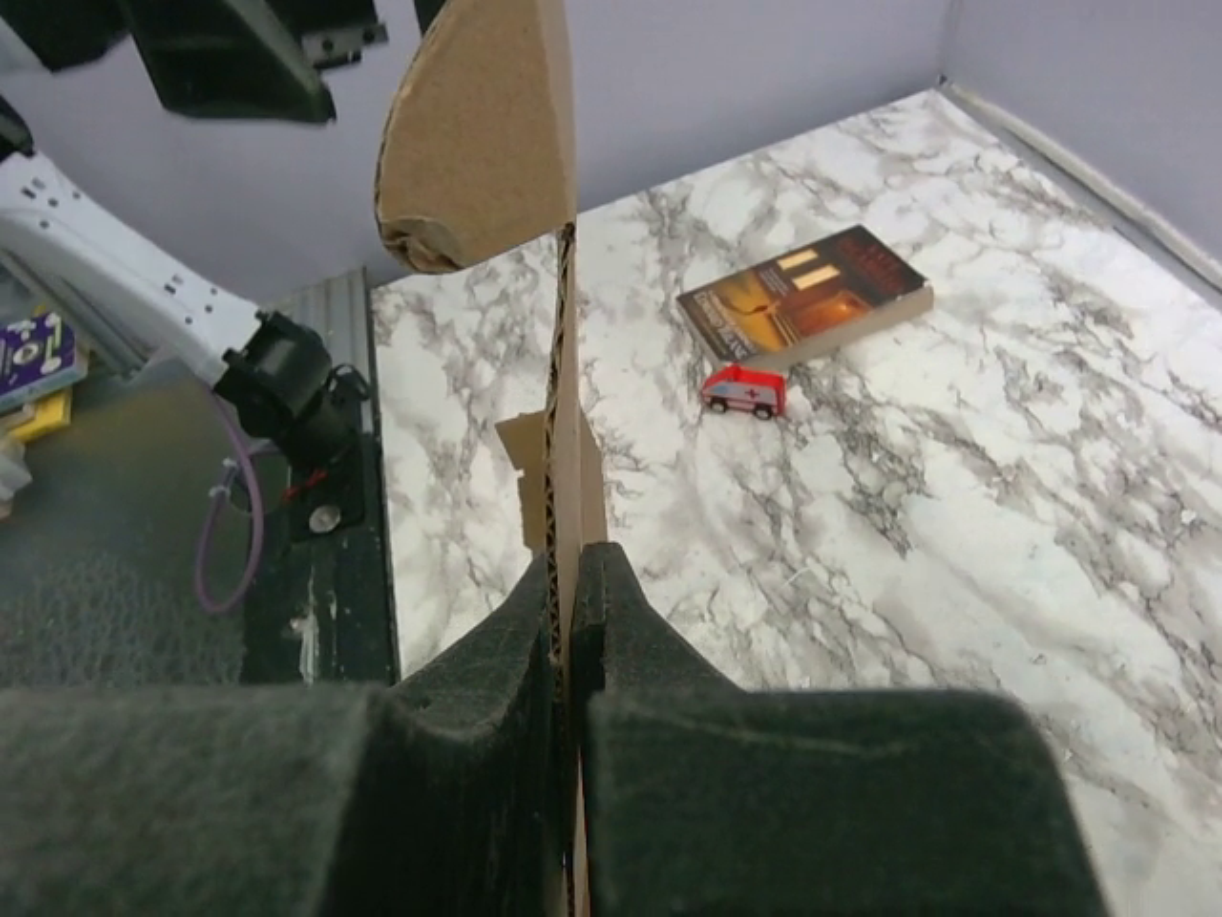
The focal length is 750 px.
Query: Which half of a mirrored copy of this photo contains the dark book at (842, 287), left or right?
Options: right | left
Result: left
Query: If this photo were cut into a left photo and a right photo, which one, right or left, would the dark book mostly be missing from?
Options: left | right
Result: left
